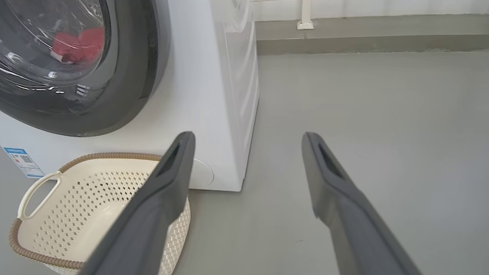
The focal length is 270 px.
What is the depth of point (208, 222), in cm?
61.0
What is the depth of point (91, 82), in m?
0.47
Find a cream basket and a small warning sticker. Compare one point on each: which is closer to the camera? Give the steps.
Cream basket: at (57, 234), depth ~ 55.2 cm
Small warning sticker: at (17, 154), depth ~ 67.4 cm
Depths: 55.2 < 67.4
Closer to the camera: cream basket
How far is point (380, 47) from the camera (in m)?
1.17
